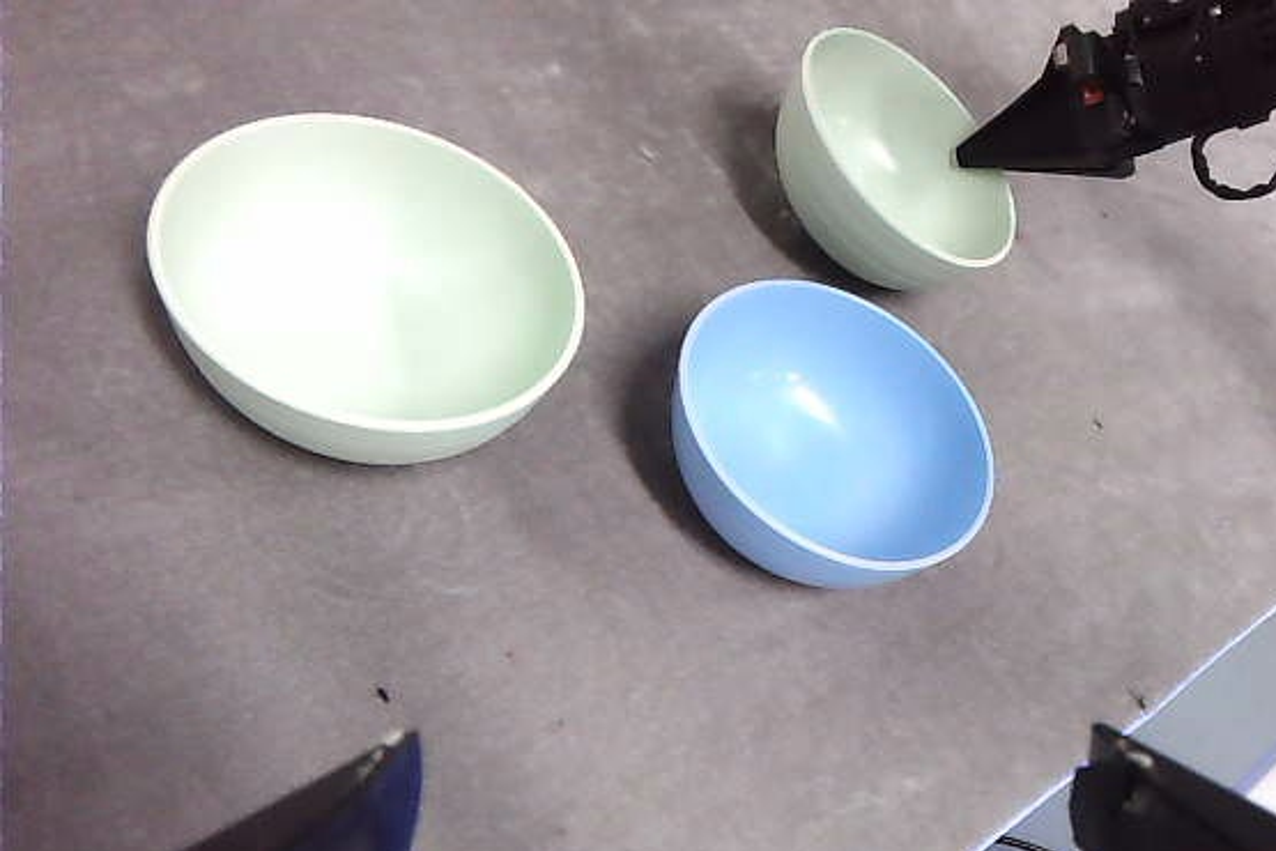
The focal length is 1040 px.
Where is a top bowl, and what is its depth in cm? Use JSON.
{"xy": [364, 286], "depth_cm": 40.1}
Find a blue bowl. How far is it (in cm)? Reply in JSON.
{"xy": [831, 438], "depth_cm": 46.1}
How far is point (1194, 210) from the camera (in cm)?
73.7
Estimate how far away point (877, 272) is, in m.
0.519
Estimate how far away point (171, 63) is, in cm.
43.0
